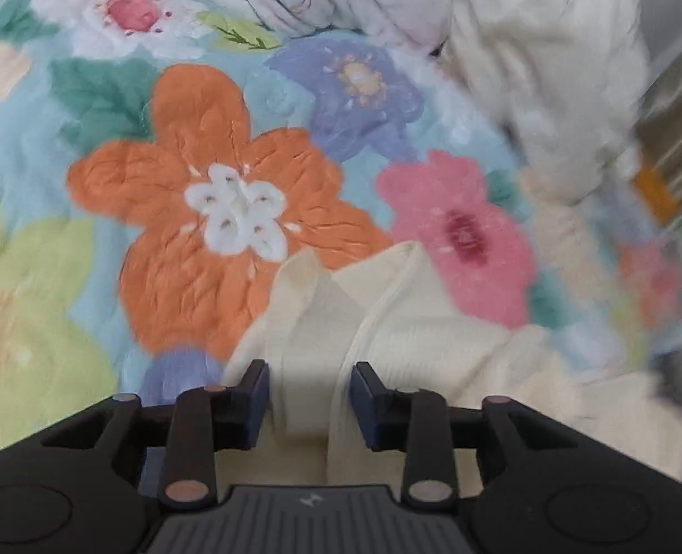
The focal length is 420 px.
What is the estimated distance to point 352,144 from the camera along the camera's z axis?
0.892 feet

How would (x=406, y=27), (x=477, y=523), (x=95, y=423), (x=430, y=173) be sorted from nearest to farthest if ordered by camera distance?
(x=477, y=523) → (x=95, y=423) → (x=430, y=173) → (x=406, y=27)

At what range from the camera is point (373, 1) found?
0.356m

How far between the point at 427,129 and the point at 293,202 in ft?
0.573

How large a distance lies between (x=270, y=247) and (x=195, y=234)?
38 millimetres

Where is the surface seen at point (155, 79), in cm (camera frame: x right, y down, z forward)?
(-10.2, -11.1, 19.5)

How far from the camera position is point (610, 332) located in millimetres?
386

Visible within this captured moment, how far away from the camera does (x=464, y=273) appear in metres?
0.278

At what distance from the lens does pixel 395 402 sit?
0.104m

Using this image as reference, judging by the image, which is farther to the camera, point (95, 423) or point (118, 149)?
point (118, 149)

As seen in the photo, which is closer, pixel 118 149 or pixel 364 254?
pixel 118 149

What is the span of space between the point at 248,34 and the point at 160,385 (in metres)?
0.264

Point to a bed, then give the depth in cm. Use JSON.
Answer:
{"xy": [1, 200], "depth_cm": 12.9}

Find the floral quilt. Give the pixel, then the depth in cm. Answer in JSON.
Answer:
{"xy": [207, 156], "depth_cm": 20.2}

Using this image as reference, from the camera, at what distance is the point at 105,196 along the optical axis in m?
0.160

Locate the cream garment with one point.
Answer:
[396, 328]

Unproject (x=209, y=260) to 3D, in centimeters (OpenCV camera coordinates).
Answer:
(-5.9, -0.7, 17.9)

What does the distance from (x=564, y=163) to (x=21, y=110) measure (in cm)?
47.2

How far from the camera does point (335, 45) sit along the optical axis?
0.309 metres

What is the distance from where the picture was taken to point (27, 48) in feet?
0.518
